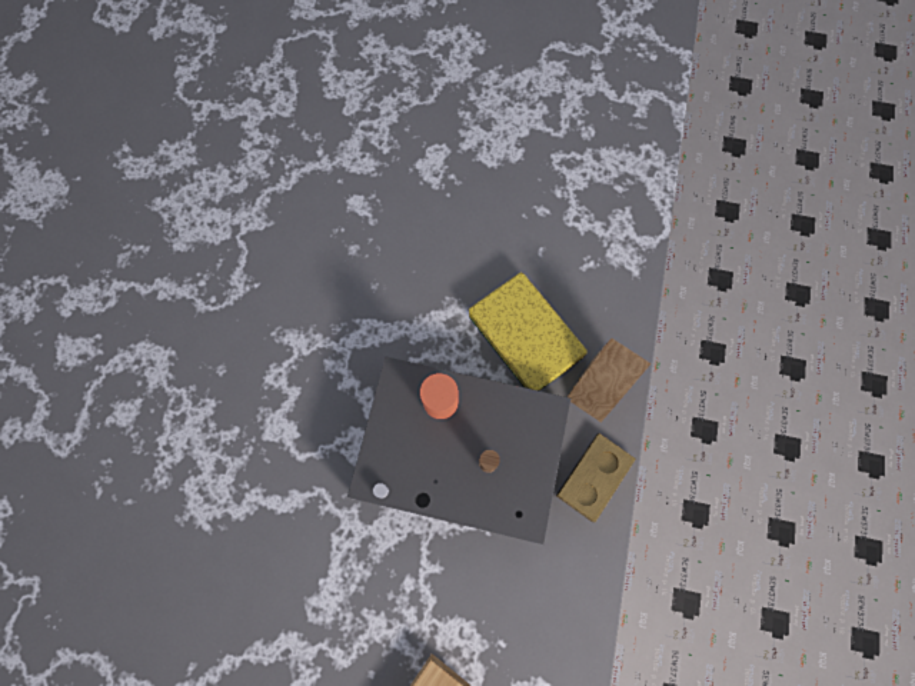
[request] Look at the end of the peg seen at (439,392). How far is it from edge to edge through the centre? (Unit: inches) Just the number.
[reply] 1.3
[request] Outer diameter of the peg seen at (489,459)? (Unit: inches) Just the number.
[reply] 0.7
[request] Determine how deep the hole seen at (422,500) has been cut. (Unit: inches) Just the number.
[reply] 0.7
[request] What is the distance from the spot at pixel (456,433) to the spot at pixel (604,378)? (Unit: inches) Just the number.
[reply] 6.2
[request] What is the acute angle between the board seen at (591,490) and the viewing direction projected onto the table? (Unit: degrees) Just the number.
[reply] 36
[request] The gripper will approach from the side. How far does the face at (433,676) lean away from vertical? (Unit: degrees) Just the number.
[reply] 89
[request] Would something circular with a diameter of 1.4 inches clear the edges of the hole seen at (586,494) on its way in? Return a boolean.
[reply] False
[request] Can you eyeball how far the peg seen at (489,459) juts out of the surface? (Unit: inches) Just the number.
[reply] 1.4
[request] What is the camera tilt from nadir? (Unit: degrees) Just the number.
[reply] 15
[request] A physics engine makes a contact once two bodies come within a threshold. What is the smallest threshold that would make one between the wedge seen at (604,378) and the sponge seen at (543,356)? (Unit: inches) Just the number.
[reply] 0.4
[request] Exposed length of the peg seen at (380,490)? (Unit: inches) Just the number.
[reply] 0.5
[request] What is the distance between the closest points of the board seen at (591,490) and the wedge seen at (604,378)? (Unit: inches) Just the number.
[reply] 0.6
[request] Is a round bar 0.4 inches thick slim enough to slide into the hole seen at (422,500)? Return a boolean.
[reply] True
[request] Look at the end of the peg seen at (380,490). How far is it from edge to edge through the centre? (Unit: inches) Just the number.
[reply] 0.5
